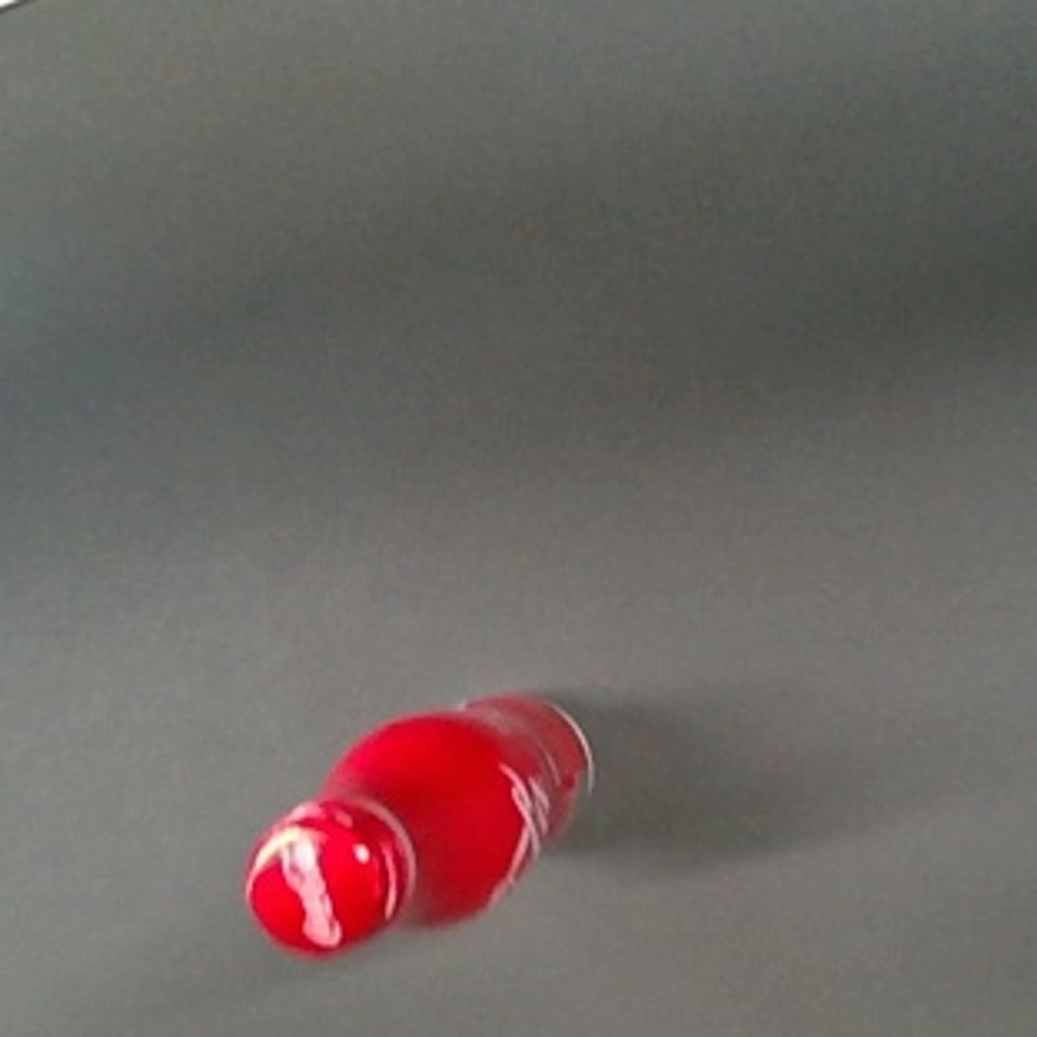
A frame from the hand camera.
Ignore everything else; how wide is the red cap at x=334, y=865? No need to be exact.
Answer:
3 cm
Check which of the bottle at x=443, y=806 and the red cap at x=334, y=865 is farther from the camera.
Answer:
The bottle
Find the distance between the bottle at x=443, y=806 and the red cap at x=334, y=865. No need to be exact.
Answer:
4 cm
